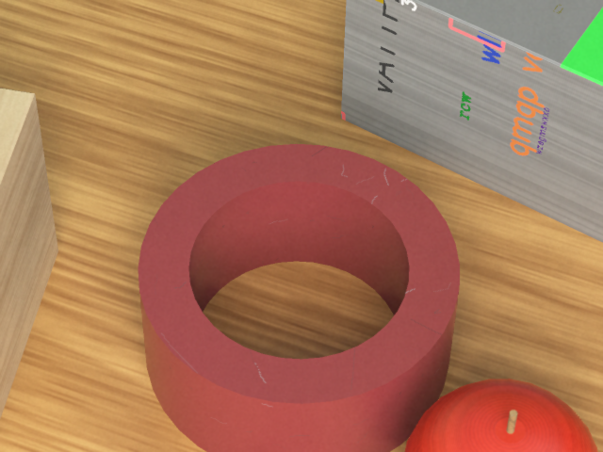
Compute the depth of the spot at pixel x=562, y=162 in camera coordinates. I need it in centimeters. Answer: 69.6
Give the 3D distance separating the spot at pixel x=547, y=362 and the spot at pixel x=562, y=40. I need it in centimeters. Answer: 11.6
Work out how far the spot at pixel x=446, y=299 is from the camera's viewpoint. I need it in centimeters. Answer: 64.1
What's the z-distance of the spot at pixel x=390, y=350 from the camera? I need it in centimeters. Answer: 62.8
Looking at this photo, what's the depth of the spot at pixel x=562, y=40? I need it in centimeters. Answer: 66.7
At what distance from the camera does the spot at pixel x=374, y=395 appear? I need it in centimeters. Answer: 62.2
